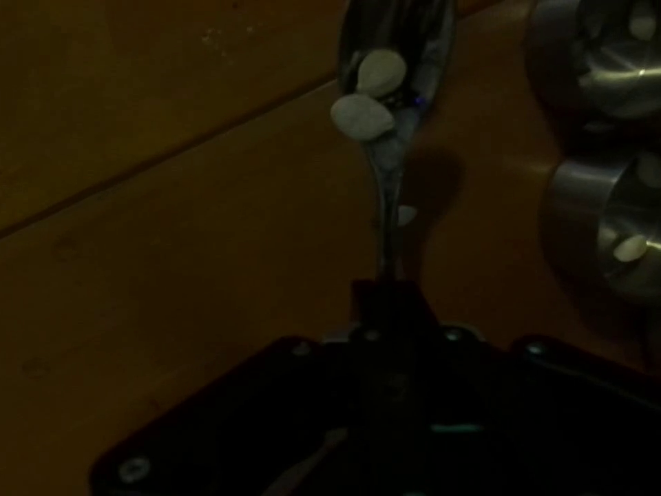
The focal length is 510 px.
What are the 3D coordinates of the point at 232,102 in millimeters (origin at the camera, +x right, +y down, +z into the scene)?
(-36, -53, 180)

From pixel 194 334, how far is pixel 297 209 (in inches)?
2.55

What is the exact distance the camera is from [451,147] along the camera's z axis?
212 millimetres

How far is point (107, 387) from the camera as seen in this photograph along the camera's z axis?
19.3cm

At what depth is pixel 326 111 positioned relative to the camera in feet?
0.629

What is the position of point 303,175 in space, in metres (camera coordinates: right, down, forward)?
(-0.011, -0.028, 0.195)

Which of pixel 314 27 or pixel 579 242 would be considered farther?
pixel 579 242

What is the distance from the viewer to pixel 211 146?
18.2cm

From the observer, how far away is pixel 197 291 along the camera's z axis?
194mm

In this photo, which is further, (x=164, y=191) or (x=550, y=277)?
(x=550, y=277)

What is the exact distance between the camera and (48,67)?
16.0 cm

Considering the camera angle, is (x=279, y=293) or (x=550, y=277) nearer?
(x=279, y=293)

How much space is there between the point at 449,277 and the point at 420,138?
2.48 inches

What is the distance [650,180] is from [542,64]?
8.3 cm

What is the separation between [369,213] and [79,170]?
11.1 cm

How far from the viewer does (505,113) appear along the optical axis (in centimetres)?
21.5

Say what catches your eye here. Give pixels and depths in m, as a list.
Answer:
- spoon (389, 169): 0.151 m

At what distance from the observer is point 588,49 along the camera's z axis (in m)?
0.216
